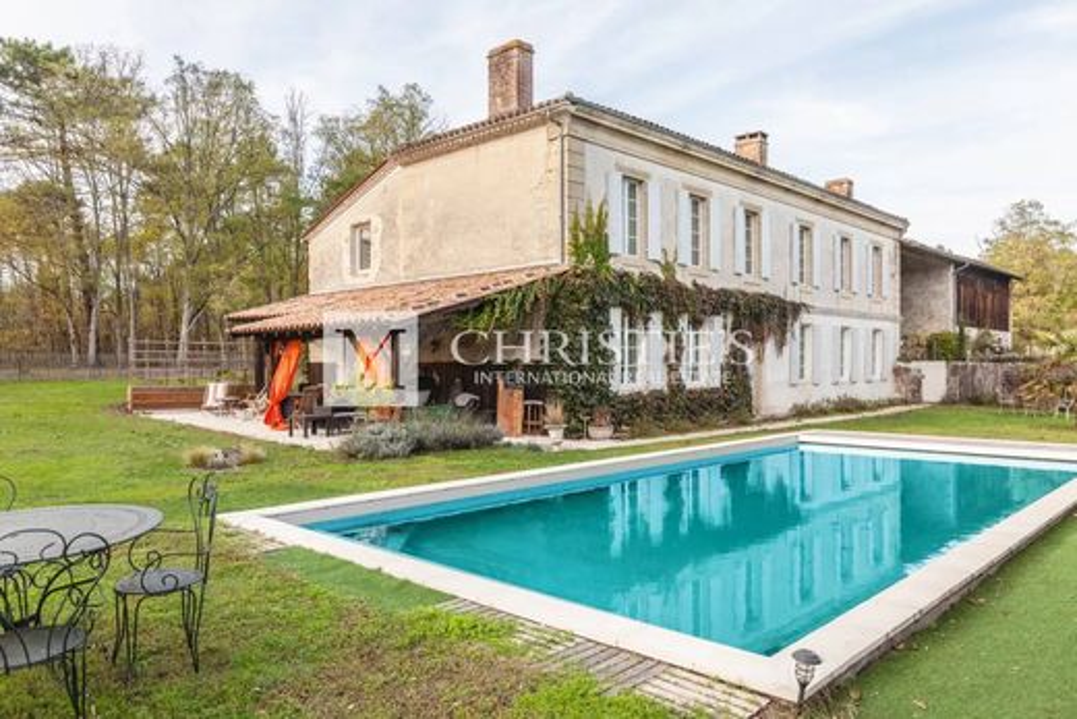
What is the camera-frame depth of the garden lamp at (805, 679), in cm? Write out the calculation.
Edge pixels: (795, 650), (801, 706)
True size across the view ≈ 25.3 cm
Size in pixels = √((801 - 795)² + (706 - 650)²) = 56 px
Focal length ≈ 710 px
Distance = focal length × true size / size in pixels = 710 × 25.3 / 56 = 320.8 cm
